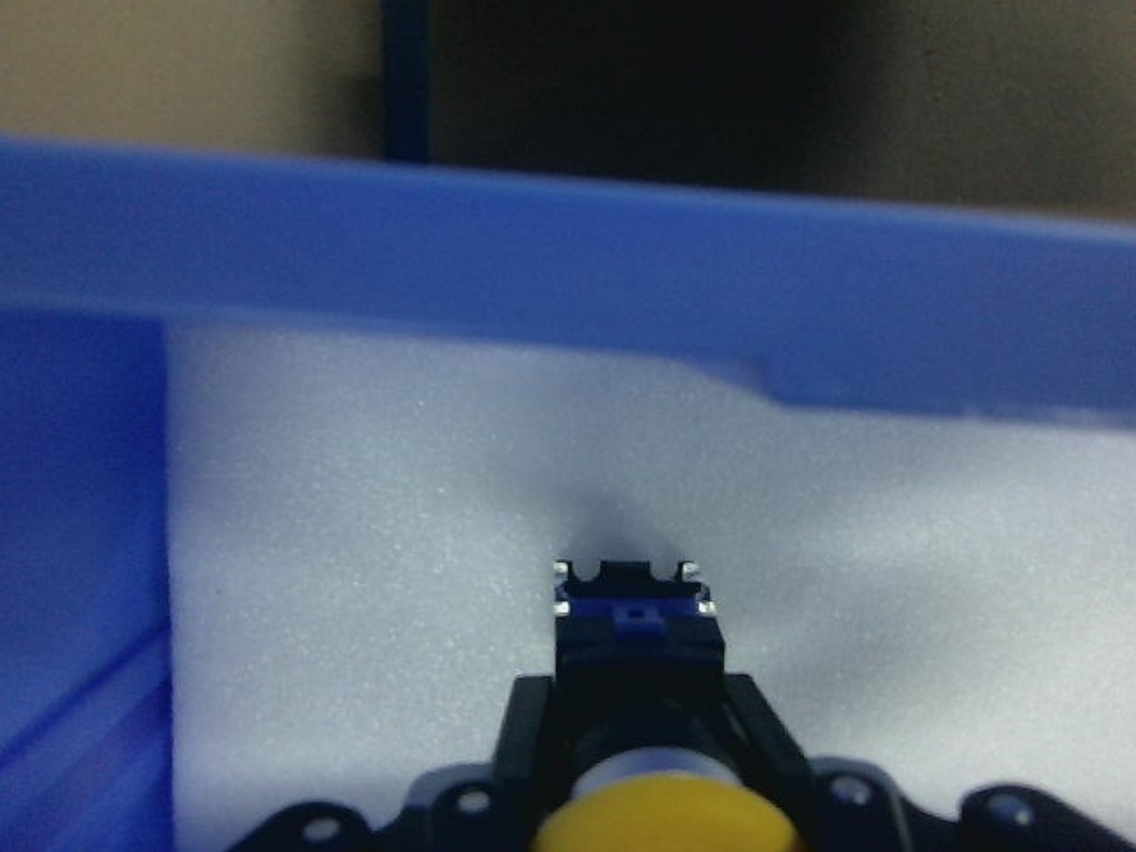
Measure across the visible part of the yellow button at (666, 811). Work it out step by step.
Physical span ≈ 2.9 cm
Edge pixels: (558, 811), (780, 811)
Apparent span = 780 − 558 = 222 px
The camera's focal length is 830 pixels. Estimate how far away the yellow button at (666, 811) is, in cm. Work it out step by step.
Distance = focal length × physical span ÷ apparent span = 830 × 2.9 ÷ 222 = 10.8 cm
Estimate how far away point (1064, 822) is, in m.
0.103
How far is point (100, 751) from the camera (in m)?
0.154
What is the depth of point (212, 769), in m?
0.179
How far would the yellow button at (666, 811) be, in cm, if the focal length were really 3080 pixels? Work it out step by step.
Distance = focal length × physical span ÷ apparent span = 3080 × 2.9 ÷ 222 = 40.2 cm
